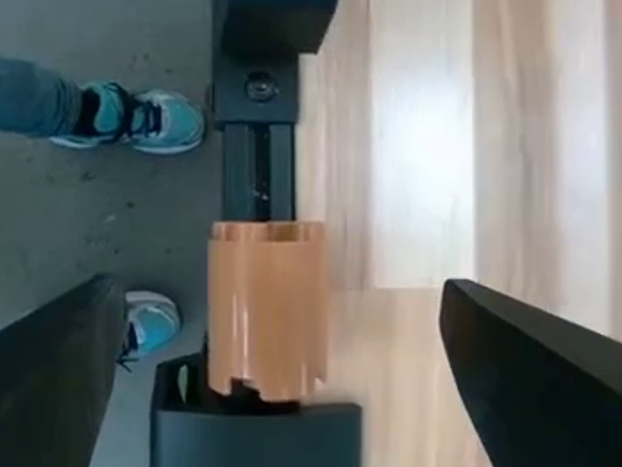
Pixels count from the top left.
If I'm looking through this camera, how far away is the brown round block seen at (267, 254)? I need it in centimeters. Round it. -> 14
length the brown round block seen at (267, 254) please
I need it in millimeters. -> 44
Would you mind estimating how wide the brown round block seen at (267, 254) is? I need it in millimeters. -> 31
